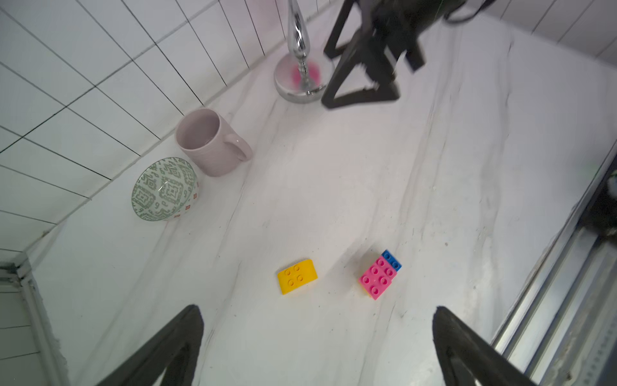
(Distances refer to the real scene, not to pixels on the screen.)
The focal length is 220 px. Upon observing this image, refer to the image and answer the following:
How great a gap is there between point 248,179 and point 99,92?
30.4 centimetres

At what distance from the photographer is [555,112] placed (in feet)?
1.382

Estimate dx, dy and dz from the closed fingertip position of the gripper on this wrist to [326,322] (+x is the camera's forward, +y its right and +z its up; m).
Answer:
(0.241, 0.012, -0.135)

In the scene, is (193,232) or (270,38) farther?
(270,38)

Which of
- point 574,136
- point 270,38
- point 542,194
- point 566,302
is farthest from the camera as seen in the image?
point 270,38

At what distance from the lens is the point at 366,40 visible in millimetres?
181

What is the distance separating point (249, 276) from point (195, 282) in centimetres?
9.6

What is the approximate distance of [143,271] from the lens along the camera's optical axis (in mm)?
393

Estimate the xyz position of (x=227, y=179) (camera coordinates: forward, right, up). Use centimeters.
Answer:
(44.3, -18.8, 2.7)

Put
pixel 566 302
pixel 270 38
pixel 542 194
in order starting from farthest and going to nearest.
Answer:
pixel 270 38, pixel 542 194, pixel 566 302

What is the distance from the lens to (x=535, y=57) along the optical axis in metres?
0.472

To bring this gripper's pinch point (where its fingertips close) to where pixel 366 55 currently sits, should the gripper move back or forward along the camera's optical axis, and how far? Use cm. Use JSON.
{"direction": "forward", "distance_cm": 9.3}

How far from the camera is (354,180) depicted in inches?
16.31

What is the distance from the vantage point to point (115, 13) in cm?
35.9

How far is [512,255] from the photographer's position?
1.122 feet

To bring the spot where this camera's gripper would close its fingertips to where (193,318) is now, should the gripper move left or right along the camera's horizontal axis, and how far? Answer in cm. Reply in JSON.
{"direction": "left", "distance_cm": 4.9}

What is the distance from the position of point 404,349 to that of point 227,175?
420mm

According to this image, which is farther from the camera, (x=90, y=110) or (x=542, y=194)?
(x=90, y=110)

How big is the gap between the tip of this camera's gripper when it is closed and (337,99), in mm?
203

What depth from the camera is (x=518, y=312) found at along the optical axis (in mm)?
315

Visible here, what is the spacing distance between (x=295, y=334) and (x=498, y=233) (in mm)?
360

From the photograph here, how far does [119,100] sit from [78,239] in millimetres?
270

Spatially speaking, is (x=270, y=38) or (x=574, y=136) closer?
(x=574, y=136)

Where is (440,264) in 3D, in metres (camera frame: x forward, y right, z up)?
(0.348, 0.194, -0.106)

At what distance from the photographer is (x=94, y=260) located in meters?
0.411

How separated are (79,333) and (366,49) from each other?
589mm

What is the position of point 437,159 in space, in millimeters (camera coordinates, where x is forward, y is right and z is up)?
(413, 224, 62)
